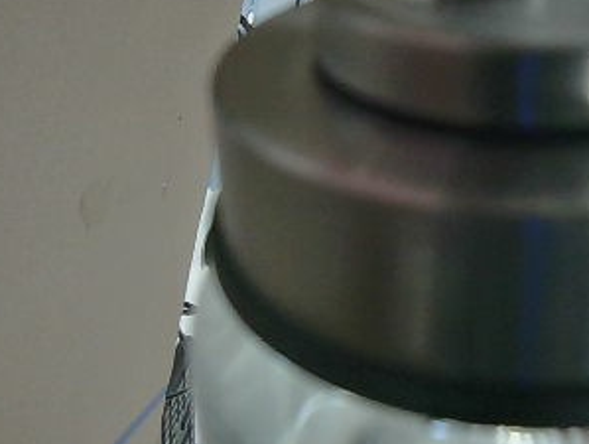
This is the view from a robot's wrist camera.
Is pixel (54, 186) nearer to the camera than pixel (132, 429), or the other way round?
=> pixel (54, 186)
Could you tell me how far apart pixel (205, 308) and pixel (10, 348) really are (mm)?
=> 109 mm
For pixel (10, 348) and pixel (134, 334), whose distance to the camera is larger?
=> pixel (134, 334)
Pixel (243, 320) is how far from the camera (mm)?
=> 321 mm
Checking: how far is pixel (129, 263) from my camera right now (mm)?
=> 519 mm
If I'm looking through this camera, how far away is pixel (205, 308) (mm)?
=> 341 mm
